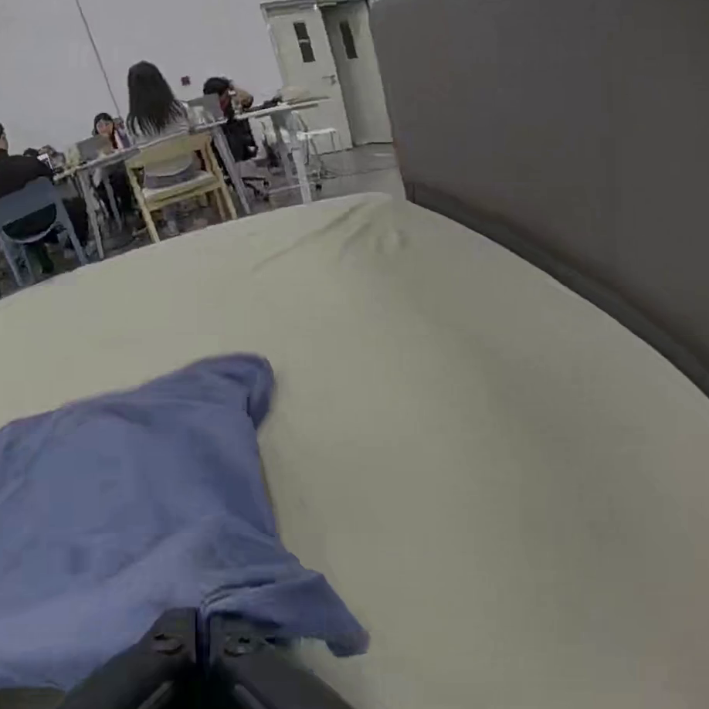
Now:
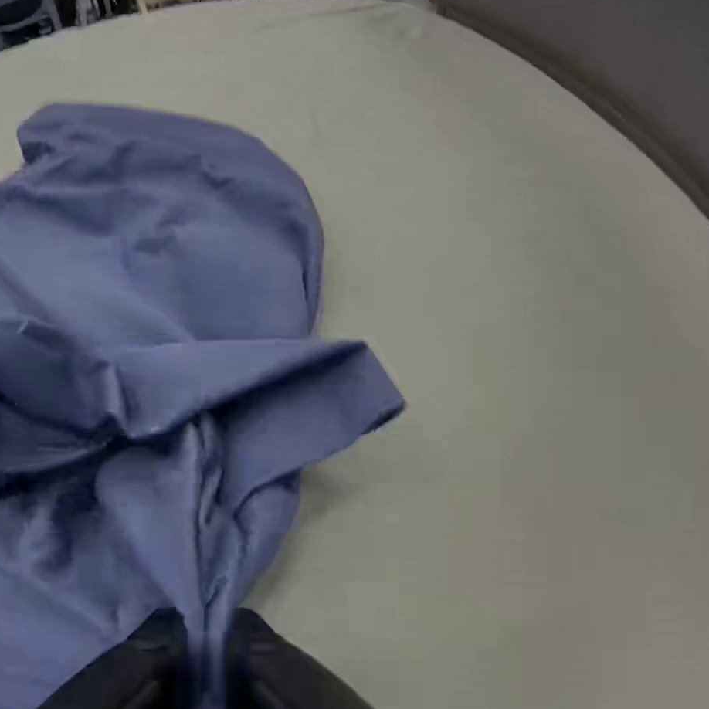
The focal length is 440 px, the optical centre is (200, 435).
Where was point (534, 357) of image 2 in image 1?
[491, 621]
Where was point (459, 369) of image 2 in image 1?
[430, 649]
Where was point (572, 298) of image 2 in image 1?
[528, 549]
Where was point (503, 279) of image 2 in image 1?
[469, 555]
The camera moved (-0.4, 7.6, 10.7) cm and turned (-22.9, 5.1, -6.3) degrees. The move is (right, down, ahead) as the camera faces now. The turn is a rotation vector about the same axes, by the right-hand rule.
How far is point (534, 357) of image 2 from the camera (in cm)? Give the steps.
Same point in image 1: (491, 621)
Lens distortion: too large to triangulate
Depth ≈ 17.3 cm
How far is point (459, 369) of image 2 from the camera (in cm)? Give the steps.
Same point in image 1: (430, 649)
Lens distortion: too large to triangulate
Depth ≈ 17.7 cm
